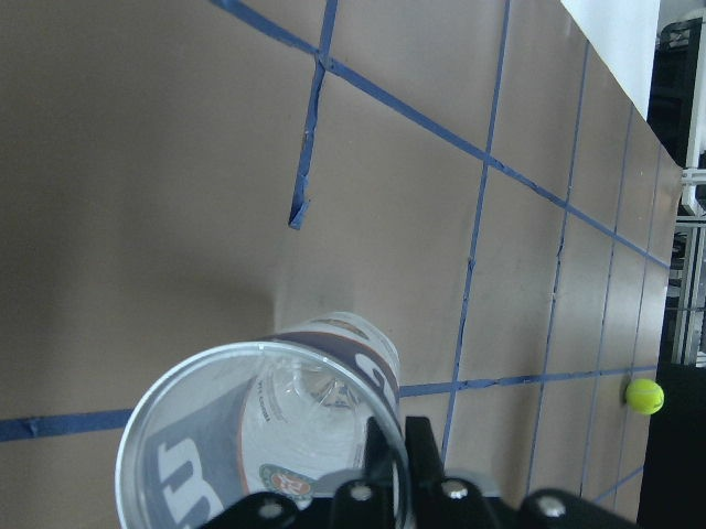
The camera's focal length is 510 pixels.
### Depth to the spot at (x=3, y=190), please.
About 8.8 in.

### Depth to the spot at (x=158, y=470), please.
About 6.6 in.

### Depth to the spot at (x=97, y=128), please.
About 9.8 in.

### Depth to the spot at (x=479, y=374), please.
About 22.1 in.

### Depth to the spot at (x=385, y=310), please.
About 16.9 in.

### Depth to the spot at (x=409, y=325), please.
About 18.0 in.

